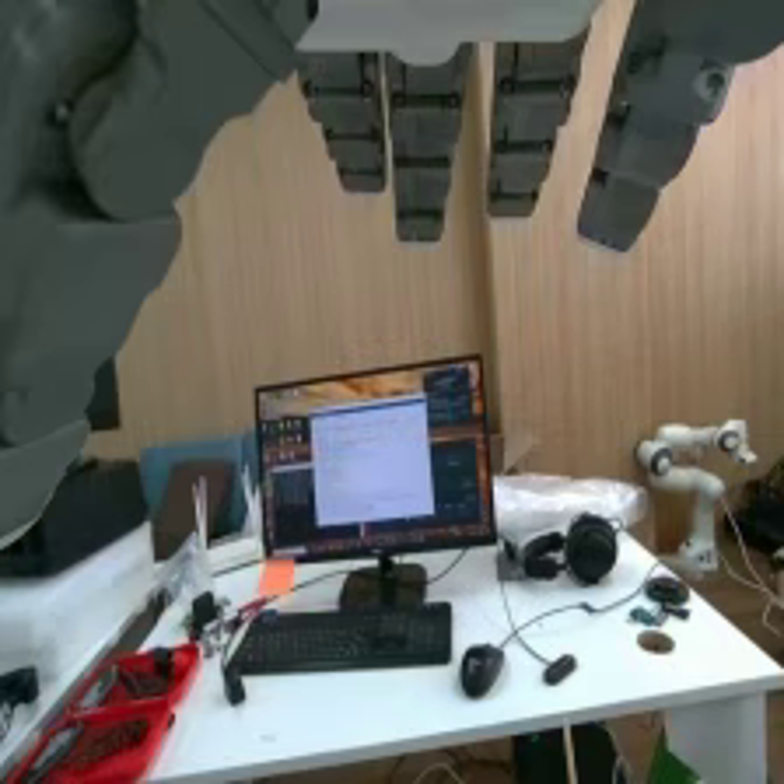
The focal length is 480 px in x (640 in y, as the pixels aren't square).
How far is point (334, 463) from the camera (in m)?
1.10
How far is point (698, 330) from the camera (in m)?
2.57
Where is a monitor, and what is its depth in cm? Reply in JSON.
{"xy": [397, 460], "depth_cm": 108.3}
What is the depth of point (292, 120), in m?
2.59
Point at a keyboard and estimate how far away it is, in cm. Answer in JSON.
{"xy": [274, 642], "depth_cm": 97.6}
